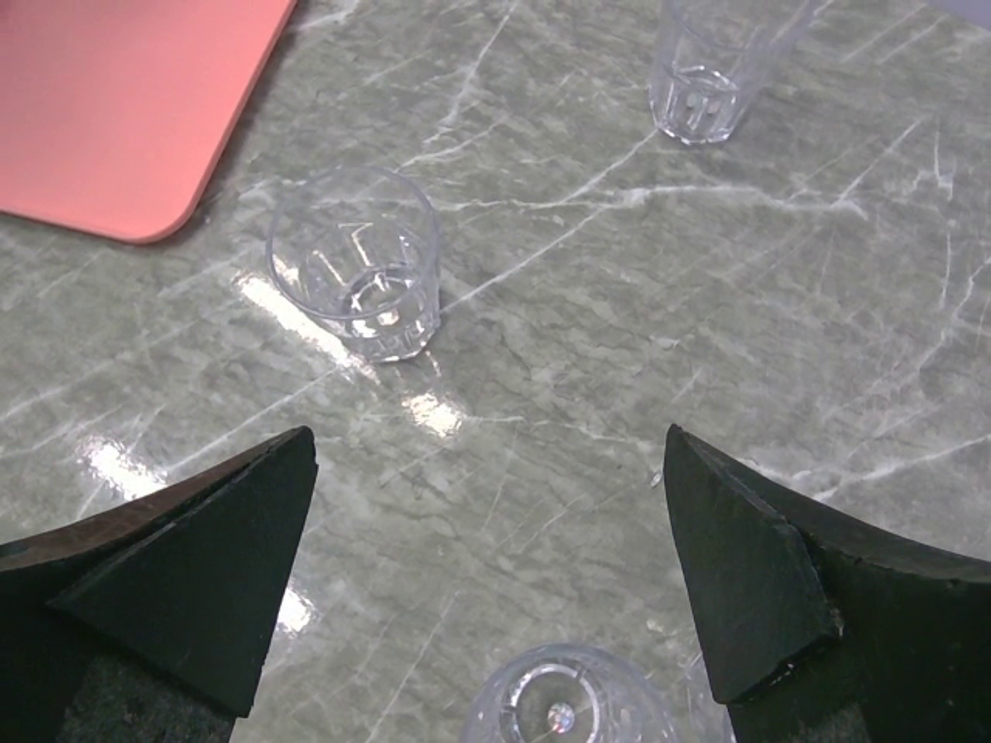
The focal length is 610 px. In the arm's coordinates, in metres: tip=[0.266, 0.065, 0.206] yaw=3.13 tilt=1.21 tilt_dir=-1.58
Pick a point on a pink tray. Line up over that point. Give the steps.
Pink tray: pixel (126, 92)
Spot straight below the gripper: (506, 521)
Offset right in the image ≈ -0.273 m
Offset up in the image ≈ 0.296 m
Image right, in the arm's axes = (cos(yaw), sin(yaw)) = (cos(3.13), sin(3.13)) = (-1.000, 0.012)
Image up, in the arm's axes = (-sin(yaw), cos(yaw)) = (-0.012, -1.000)
Move = offset right · image right + offset up · image up = -0.273 · (-1.000, 0.012) + 0.296 · (-0.012, -1.000) = (0.269, -0.299) m
New position = tip + move = (0.266, 0.065) + (0.269, -0.299) = (0.535, -0.234) m
Length of the move = √(0.269² + (-0.299)²) = 0.402 m
Lined up before the move (within 0.02 m)? 0.402 ≥ 0.02, so no
